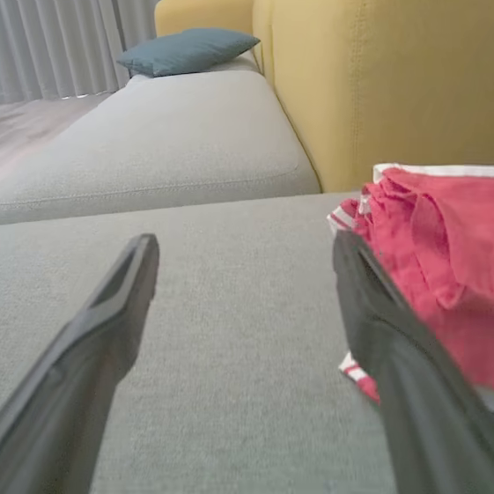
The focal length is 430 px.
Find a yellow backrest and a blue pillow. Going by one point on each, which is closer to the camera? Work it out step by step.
Yellow backrest: pixel (428, 12), depth ≈ 51.2 cm
Blue pillow: pixel (186, 52), depth ≈ 168.9 cm
Compare the depths: 51.2 < 168.9
Closer to the camera: yellow backrest
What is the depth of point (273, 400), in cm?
23.2
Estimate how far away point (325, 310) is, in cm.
28.9
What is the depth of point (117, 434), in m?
0.223
